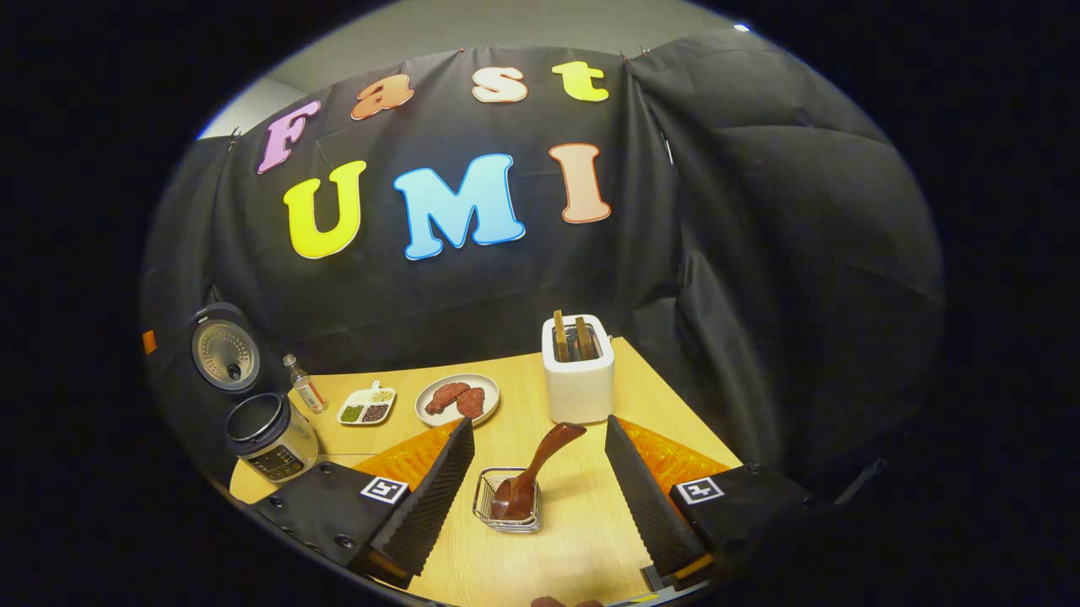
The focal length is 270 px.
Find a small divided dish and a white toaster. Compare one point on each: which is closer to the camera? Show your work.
Small divided dish: pixel (368, 407), depth ~ 56.2 cm
White toaster: pixel (579, 367), depth ~ 43.6 cm
Depths: 43.6 < 56.2
Closer: white toaster
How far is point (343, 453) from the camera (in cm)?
40.3
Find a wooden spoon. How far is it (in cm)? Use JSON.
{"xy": [531, 473], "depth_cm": 28.0}
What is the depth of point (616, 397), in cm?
55.4
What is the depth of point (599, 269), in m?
0.97
